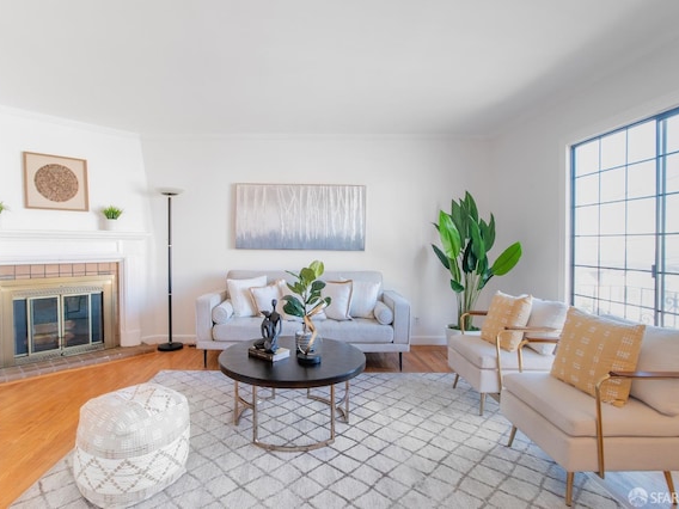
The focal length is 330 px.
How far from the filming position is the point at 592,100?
2.86m

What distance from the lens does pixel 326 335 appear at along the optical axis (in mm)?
3325

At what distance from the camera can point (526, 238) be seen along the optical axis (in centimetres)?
368

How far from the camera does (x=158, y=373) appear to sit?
3.20m

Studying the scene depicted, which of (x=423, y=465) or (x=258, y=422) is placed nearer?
(x=423, y=465)

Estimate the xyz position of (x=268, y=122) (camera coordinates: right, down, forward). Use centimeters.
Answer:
(-81, -150, 372)

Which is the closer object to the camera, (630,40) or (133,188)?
(630,40)

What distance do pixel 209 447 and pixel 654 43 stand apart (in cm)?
392

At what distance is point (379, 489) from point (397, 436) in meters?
0.53

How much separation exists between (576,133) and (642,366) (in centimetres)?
213

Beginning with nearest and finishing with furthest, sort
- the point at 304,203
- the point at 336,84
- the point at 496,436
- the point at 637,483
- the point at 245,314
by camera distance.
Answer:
the point at 637,483, the point at 496,436, the point at 336,84, the point at 245,314, the point at 304,203

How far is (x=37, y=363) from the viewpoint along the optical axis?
3177mm

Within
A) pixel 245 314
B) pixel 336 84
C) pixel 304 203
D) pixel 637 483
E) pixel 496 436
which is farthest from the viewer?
pixel 304 203

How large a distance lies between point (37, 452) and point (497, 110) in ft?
15.3

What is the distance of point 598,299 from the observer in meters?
2.90

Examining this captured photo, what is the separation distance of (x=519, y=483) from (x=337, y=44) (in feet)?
9.40

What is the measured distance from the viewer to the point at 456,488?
1757mm

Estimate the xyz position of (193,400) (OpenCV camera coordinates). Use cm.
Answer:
(-119, 119, 263)

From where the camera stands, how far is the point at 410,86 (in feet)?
9.50

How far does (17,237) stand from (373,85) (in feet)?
12.3

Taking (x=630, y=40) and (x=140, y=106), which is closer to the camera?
(x=630, y=40)

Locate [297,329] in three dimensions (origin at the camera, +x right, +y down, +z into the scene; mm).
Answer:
(-432, 749, 3299)

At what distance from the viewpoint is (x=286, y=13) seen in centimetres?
194
